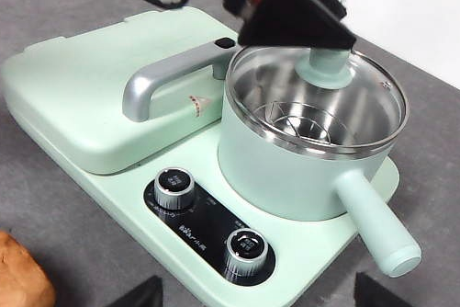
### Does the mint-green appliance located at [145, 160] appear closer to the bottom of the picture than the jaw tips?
no

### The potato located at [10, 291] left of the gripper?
yes

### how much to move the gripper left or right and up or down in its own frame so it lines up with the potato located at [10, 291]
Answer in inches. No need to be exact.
left 7 inches, down 4 inches

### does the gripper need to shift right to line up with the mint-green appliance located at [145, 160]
no

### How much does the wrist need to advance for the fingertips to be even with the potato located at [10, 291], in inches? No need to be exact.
around 6 inches

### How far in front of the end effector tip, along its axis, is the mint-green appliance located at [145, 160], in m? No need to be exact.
around 0.26 metres

